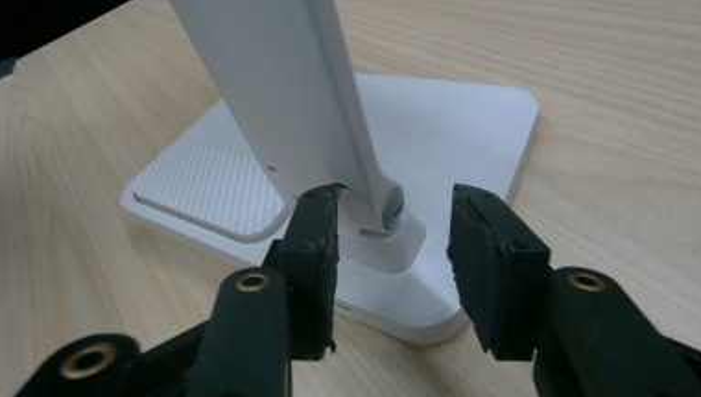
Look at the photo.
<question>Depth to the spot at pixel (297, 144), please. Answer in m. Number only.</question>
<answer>0.101</answer>
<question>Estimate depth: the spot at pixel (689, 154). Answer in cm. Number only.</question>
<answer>14.7</answer>
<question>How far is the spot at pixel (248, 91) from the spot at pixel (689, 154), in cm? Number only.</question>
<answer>16.1</answer>
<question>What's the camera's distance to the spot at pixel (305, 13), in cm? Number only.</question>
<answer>6.8</answer>
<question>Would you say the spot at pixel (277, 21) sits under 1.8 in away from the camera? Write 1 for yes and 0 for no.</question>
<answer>0</answer>
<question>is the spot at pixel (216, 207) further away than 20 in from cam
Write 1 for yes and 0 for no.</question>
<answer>0</answer>
